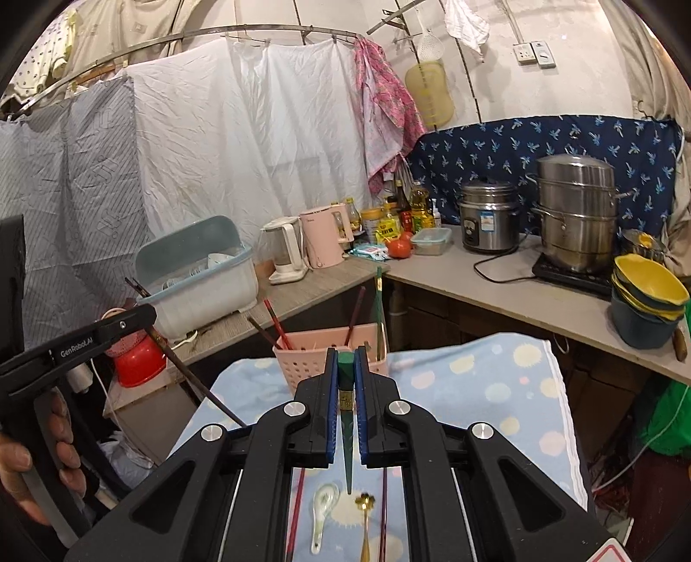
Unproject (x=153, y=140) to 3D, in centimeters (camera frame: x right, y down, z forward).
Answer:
(-72.4, -56.2, 68.2)

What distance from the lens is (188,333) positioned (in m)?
0.760

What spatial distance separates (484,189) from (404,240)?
39.0 centimetres

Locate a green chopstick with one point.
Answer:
[346, 415]

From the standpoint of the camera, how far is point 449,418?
15.16 inches

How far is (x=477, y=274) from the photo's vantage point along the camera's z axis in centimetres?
79.7

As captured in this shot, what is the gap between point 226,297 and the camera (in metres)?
0.774

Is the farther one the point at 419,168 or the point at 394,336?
the point at 419,168

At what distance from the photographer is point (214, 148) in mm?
830

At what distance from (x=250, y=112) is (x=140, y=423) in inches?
48.68

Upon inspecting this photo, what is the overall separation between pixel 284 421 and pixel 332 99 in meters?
1.393

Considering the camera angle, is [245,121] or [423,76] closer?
[245,121]

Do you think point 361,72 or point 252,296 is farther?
point 361,72

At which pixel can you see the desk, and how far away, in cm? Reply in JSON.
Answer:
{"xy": [496, 389], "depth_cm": 39.8}

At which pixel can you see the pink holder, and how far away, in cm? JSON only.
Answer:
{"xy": [302, 359], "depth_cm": 42.6}

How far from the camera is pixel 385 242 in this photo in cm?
114.0

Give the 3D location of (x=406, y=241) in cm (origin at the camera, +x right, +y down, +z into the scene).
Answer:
(24.4, -20.5, 107.1)

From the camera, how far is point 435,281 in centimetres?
81.9

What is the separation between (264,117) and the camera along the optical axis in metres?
0.942

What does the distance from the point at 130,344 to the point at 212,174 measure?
0.696 metres
